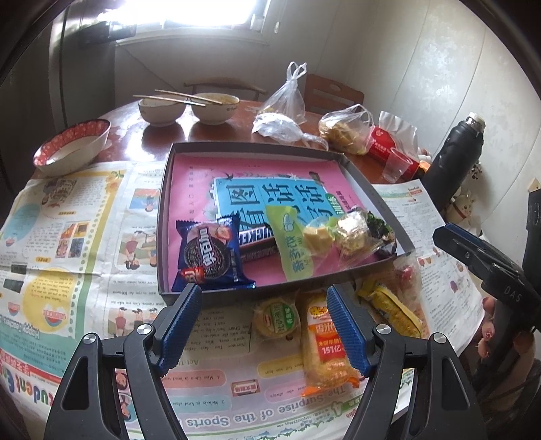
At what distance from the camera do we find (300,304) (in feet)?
0.583

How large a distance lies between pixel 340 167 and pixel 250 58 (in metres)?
1.086

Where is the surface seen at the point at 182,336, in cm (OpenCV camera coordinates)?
(-3.8, 4.8, 8.2)

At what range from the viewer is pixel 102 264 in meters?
0.164

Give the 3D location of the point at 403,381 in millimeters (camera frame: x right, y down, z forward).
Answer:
(152, 165, 148)

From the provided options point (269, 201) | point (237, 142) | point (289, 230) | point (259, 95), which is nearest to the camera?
point (289, 230)

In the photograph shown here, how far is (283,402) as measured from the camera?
129 millimetres

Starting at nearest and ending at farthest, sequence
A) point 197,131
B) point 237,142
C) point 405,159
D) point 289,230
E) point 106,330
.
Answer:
point 106,330
point 289,230
point 237,142
point 197,131
point 405,159

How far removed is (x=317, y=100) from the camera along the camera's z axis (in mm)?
1030

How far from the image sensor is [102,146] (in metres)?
0.254

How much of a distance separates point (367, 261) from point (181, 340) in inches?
8.17

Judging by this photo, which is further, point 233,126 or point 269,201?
point 233,126

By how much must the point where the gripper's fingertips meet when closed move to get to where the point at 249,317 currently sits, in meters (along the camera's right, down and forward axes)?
(-0.015, 0.042, 0.045)

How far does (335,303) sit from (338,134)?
0.465 metres

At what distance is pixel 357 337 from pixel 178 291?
13.3 cm

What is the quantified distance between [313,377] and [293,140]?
1.275 feet

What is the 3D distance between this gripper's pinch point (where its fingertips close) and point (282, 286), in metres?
0.036

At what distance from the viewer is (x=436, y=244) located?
0.453 feet

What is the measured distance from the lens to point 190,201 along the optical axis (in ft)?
0.768

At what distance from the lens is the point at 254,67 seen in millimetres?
970

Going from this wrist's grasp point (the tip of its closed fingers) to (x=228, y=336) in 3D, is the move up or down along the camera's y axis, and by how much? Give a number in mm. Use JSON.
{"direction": "down", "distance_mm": 54}

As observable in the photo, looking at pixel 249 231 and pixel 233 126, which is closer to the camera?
pixel 249 231

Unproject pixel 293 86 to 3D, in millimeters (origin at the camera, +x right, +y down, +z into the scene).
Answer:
(69, -363, 428)

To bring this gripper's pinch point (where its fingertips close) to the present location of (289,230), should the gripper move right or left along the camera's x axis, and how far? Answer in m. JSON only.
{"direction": "right", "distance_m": 0.023}

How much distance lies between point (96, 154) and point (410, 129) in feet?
2.424

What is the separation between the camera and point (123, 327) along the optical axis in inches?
5.31

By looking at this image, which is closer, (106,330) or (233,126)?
(106,330)
